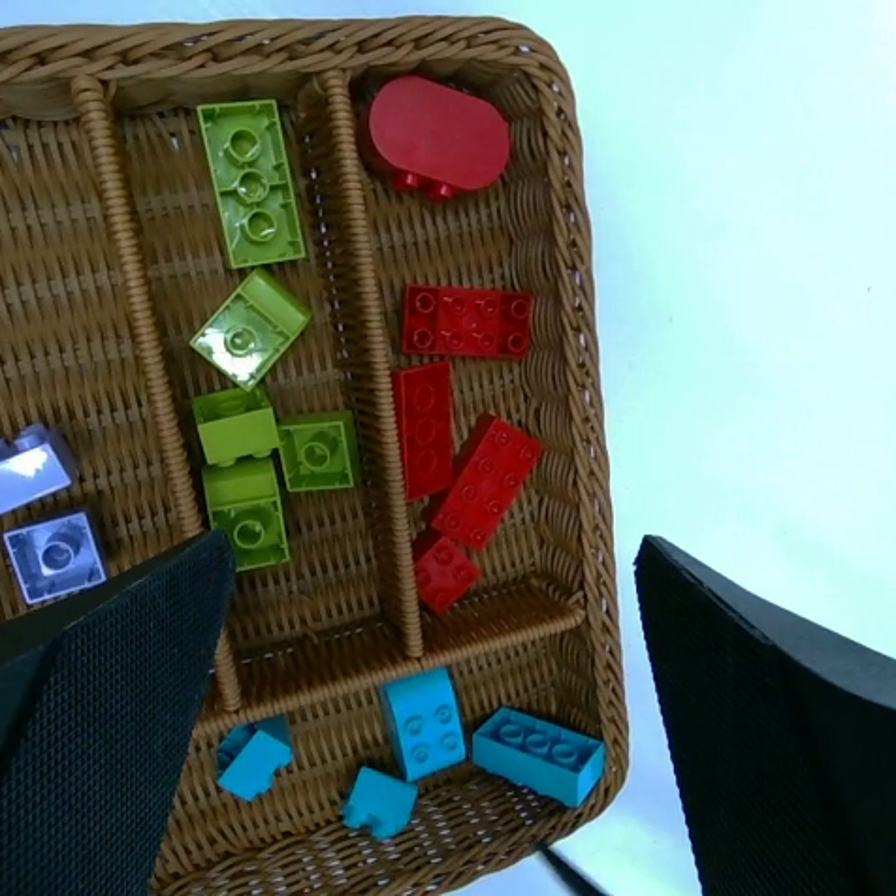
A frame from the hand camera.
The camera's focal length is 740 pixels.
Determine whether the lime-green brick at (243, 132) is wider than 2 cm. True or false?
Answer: True
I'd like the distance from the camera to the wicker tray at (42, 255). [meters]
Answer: It's about 0.301 m away.
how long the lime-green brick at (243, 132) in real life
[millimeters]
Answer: 63 mm, roughly.
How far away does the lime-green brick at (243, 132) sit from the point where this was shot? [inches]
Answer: It's 11.9 in away.
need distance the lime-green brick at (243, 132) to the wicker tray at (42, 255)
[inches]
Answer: They're about 3.8 in apart.
